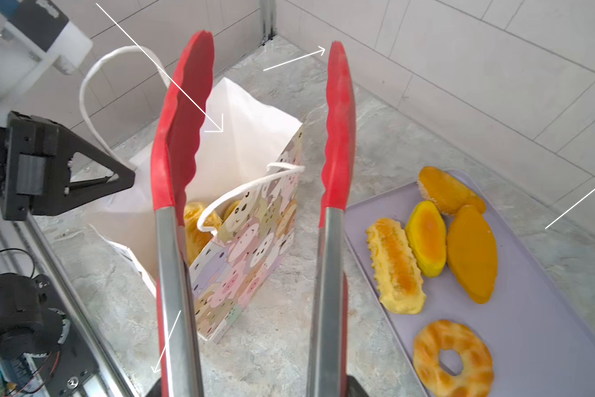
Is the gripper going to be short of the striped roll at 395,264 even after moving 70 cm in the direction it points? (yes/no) No.
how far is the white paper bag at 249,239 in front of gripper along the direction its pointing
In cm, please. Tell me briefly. About 21.8 cm along the axis.
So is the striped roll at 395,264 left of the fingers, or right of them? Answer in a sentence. I'm going with right.
